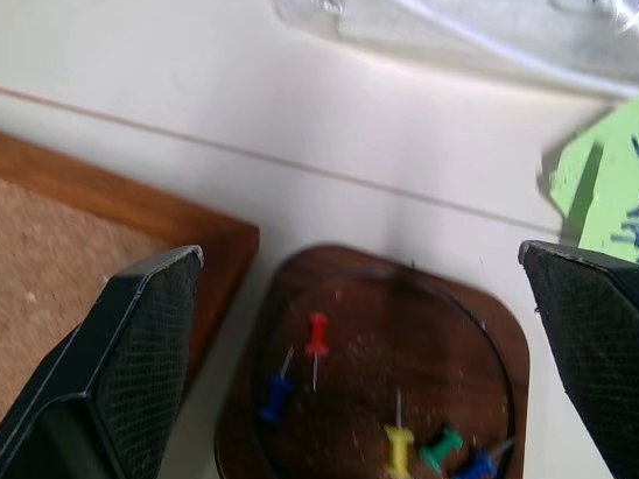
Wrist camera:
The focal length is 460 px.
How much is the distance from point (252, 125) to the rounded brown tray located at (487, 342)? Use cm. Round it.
Close to 13cm.
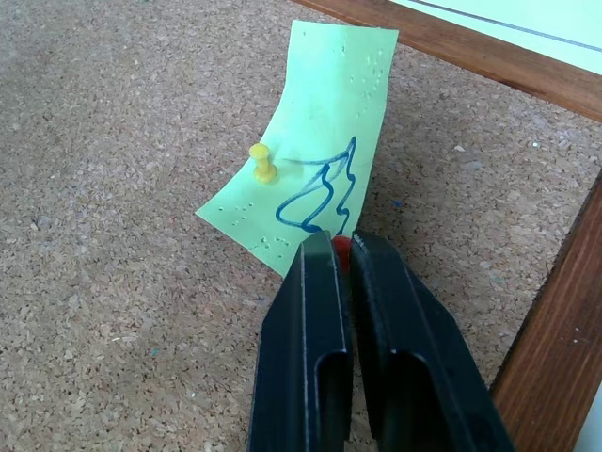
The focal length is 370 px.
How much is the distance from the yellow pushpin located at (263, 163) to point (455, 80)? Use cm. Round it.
Close to 8cm.
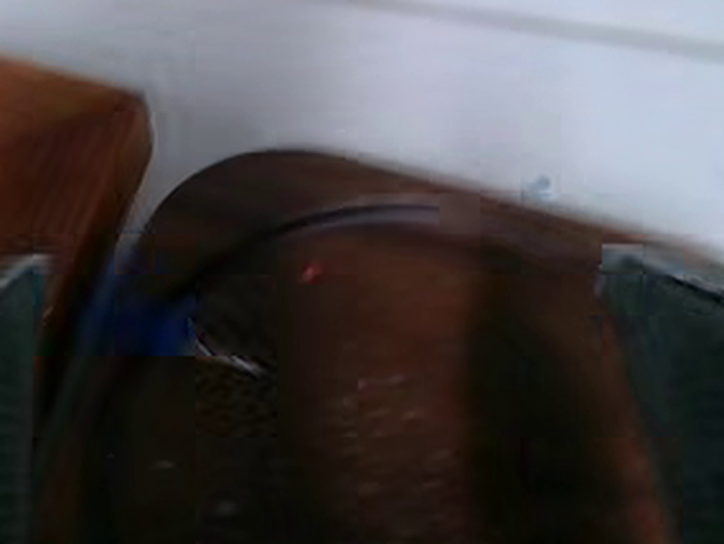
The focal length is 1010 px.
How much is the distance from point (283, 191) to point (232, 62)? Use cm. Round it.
Close to 4cm.
